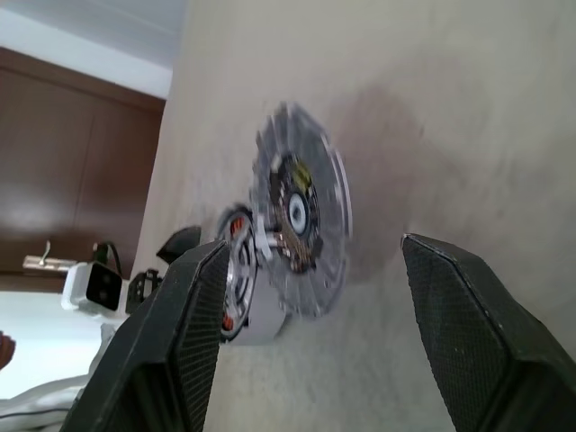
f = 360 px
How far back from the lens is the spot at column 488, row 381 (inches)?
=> Approximately 2.5 in.
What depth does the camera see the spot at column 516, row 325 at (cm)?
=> Approximately 6.1 cm.
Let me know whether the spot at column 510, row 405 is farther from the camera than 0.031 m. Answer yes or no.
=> Yes.
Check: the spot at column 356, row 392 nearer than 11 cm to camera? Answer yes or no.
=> No.
